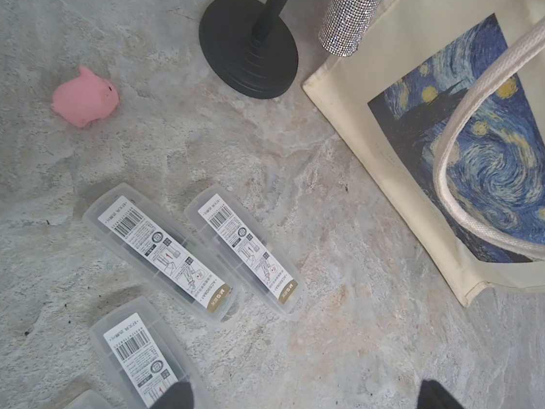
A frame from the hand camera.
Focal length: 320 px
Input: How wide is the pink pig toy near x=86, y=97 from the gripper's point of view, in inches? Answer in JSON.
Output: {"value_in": 1.6}
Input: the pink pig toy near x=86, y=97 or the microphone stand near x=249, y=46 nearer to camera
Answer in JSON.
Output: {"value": "pink pig toy"}
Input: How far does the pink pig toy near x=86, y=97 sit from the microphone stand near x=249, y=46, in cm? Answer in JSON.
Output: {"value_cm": 16.6}
